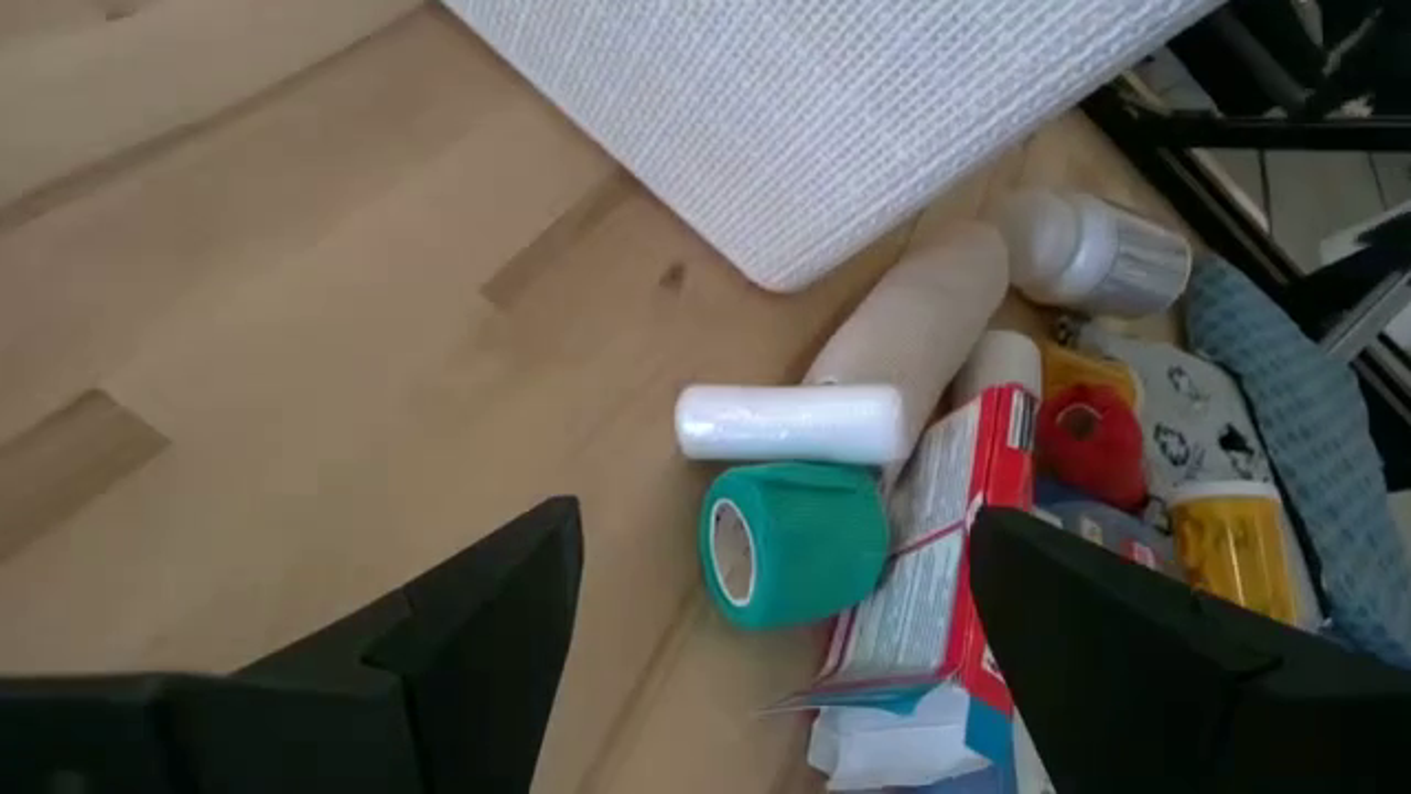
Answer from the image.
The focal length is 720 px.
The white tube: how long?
The overall length of the white tube works out to 7.5 centimetres.
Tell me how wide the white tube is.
Measured across, the white tube comes to 2.4 centimetres.
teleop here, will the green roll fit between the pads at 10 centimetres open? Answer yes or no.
Yes.
